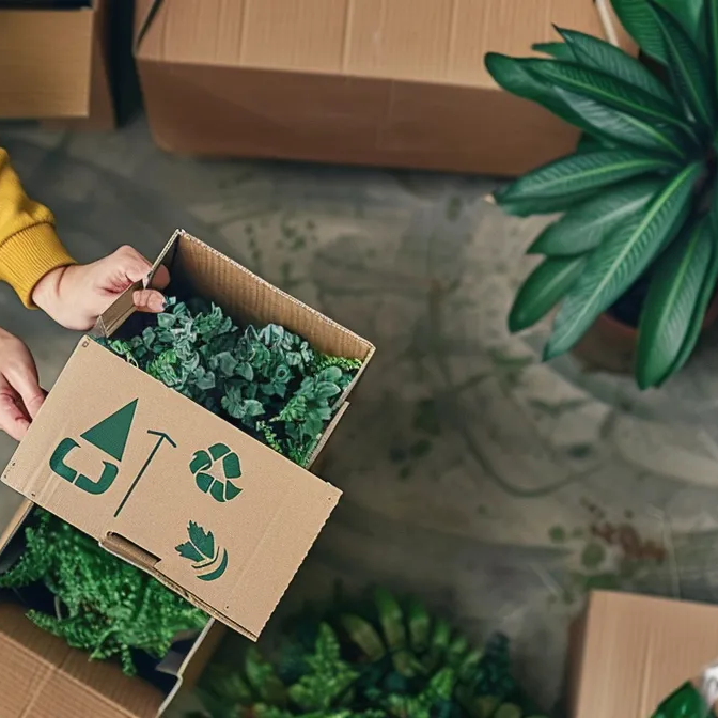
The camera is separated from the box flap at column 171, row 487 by 1.0 meters.
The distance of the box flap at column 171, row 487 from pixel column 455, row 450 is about 0.8 meters.
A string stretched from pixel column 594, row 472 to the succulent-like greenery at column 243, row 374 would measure 0.7 meters.
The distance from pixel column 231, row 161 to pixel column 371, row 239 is 0.2 meters.
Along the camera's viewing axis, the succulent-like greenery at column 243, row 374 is 1.2 meters out.
